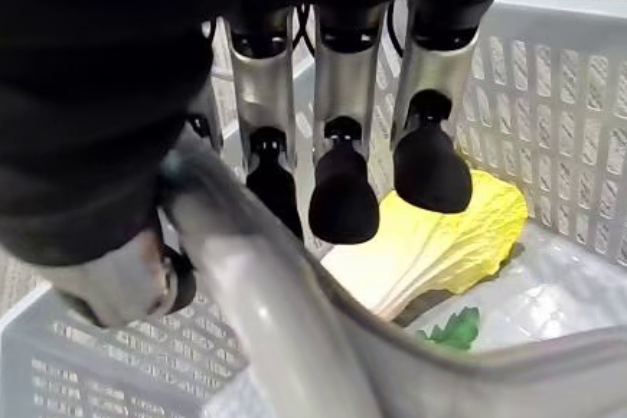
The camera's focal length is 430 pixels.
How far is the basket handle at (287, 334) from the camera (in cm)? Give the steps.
True size ≈ 1.7 cm
Endpoints: (247, 354), (334, 312)
Apparent size = √((334 - 247)² + (354 - 312)²) = 97 px
Distance from the camera = focal length × true size / apparent size = 430 × 1.7 / 97 = 7.5 cm
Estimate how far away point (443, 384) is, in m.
0.084
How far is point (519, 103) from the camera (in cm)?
26.8
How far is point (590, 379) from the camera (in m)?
0.098
